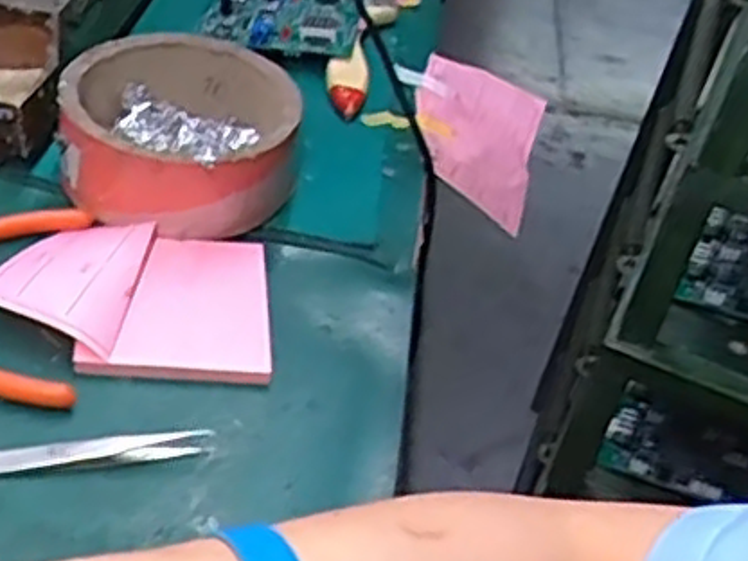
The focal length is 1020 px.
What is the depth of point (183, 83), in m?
0.515
